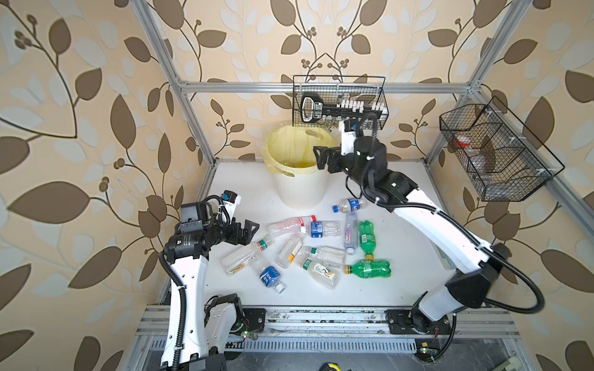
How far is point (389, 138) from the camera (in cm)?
113.0
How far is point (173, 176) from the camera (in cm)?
93.7
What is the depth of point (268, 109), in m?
1.025
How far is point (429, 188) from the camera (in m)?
1.118
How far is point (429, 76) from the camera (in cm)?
90.9
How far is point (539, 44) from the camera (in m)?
0.680
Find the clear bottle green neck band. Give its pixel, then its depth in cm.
(333, 257), 87.7 cm
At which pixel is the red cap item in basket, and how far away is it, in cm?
(463, 141), 81.7 cm
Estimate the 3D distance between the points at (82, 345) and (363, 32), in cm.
121.5
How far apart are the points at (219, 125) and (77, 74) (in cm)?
56.4
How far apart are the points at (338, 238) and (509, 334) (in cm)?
61.6
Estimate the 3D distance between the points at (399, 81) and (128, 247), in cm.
113.1
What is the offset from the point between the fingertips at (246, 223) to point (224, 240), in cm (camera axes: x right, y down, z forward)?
-3.1, 2.8, -11.2
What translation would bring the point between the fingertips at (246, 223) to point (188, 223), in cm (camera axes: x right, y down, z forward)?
-8.5, -3.3, -20.2
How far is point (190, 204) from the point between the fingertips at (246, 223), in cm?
22.9
